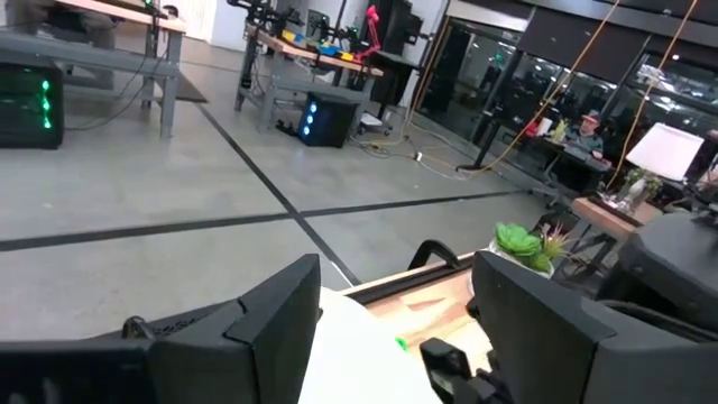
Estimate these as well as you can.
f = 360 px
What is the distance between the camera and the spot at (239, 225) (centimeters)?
Approximately 204.5 centimeters.

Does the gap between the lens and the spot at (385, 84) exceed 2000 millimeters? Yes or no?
Yes.

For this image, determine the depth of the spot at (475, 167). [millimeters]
Approximately 4618 millimeters.

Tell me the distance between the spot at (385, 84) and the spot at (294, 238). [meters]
Approximately 2.734 meters.

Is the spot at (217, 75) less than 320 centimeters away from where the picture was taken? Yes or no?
No.

